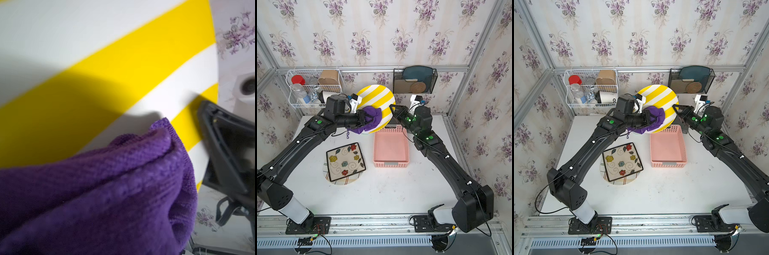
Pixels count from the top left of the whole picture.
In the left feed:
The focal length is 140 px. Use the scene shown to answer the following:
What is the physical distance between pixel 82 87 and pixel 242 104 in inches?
7.70

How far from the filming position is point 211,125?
0.110 meters

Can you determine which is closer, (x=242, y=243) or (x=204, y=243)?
(x=242, y=243)

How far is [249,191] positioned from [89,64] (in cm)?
15.2

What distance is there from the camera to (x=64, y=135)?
0.215 ft

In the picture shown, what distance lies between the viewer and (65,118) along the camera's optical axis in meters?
0.064

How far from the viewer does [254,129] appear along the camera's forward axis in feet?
0.414

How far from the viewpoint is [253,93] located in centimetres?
15.6

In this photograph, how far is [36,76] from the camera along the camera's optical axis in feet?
0.178

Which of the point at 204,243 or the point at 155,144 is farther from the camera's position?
the point at 204,243

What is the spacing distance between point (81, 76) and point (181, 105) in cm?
7.0

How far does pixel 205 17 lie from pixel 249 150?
0.115 meters

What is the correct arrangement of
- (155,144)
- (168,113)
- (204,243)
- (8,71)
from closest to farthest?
(8,71)
(155,144)
(168,113)
(204,243)

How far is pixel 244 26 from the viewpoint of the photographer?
1.541 feet

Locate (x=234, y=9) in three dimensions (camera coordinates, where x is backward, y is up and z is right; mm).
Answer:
(-478, 397, 387)

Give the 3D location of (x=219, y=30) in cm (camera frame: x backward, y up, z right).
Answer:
(-51.7, 35.0, 35.5)

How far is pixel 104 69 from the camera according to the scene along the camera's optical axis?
6.6cm
